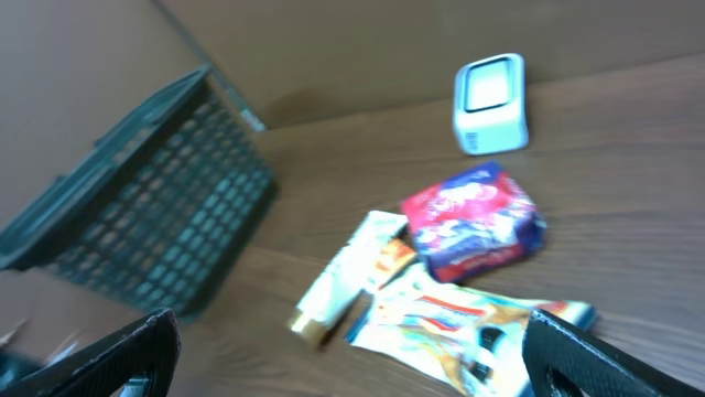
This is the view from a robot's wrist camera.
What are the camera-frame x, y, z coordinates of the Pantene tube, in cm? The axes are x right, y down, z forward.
(-1.9, 11.9, 44.9)
